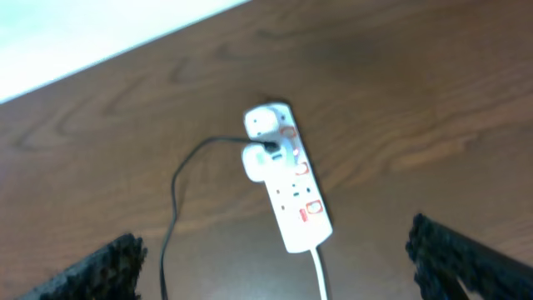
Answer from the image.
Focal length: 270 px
- am I lined up on the white adapter at pixel (278, 167) to within 5 centimetres
- no
- Find the depth of the white adapter at pixel (278, 167). Report lengths in cm. No need to be exact. Spell it out.
- thirty-four centimetres
